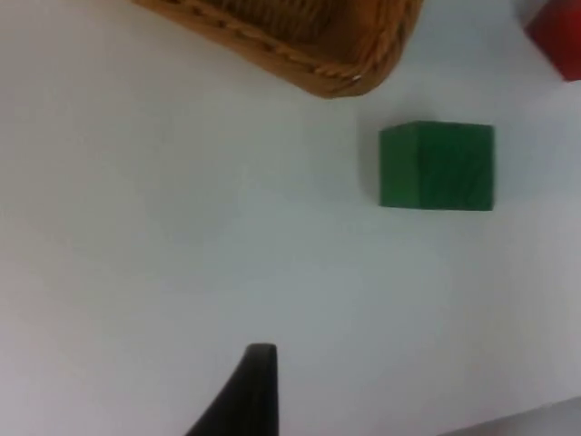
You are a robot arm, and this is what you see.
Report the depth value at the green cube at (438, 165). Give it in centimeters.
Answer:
30.5 centimeters, roughly.
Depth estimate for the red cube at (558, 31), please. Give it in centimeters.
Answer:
35.0 centimeters, roughly.
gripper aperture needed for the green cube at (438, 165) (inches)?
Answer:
About 2.6 inches.
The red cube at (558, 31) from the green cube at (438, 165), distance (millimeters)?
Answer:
132 millimeters
